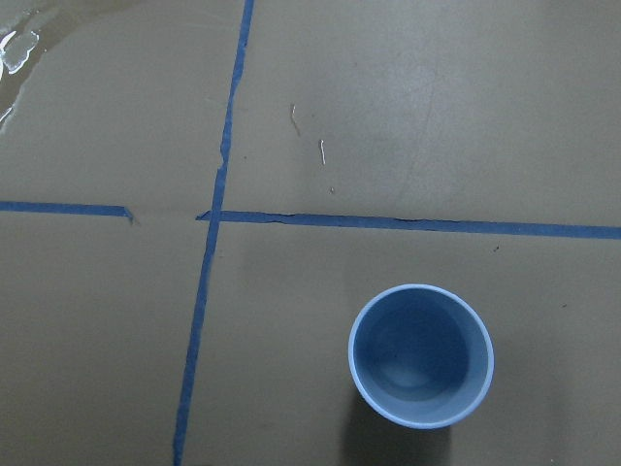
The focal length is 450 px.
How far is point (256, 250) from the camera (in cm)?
39.0
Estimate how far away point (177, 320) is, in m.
0.382
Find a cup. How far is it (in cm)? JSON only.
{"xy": [421, 351], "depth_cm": 33.5}
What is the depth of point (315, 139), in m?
0.411
